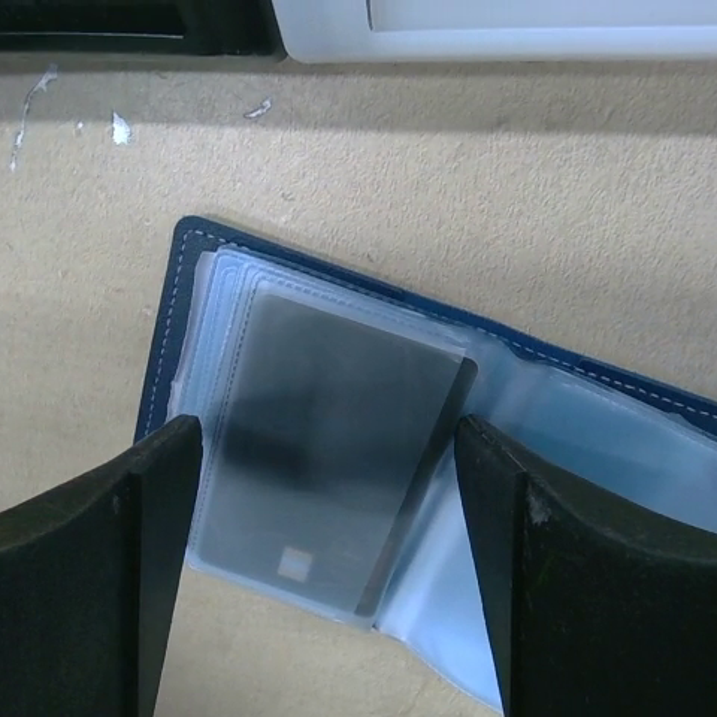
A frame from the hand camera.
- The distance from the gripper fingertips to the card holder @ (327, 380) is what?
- Roughly 1.4 centimetres
